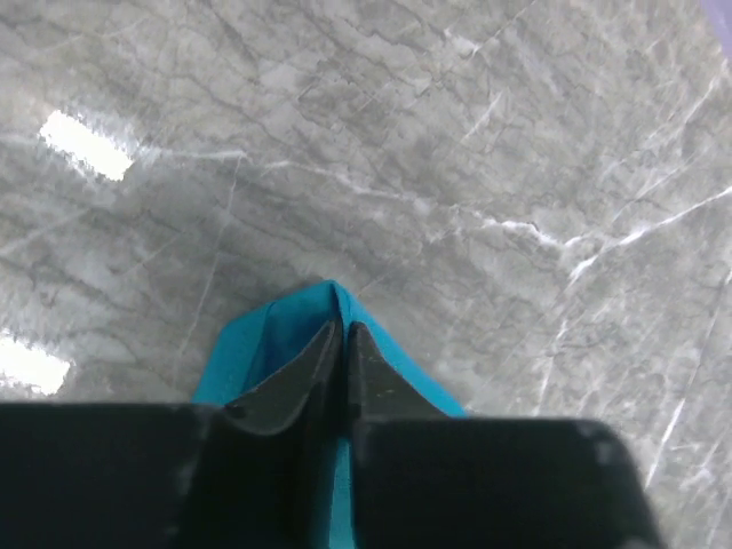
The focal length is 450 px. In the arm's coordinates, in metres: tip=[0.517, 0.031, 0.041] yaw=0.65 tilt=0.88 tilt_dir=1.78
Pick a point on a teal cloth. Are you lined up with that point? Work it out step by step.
Teal cloth: pixel (263, 340)
Going straight down, the gripper lands at: (321, 317)
Error right in the picture ≈ -0.024 m
Error up in the picture ≈ -0.004 m
Picture right, in the arm's axes = (cos(yaw), sin(yaw)) = (cos(0.65), sin(0.65)) = (0.796, 0.605)
Picture up, in the arm's axes = (-sin(yaw), cos(yaw)) = (-0.605, 0.796)
Move = error right × picture right + error up × picture up = -0.024 × (0.796, 0.605) + (-0.004) × (-0.605, 0.796) = (-0.017, -0.018) m
Target = tip + move = (0.517, 0.031) + (-0.017, -0.018) = (0.500, 0.013) m
Distance to move = √((-0.017)² + (-0.018)²) = 0.025 m
Lined up (within 0.02 m)? 0.025 ≥ 0.02, so no
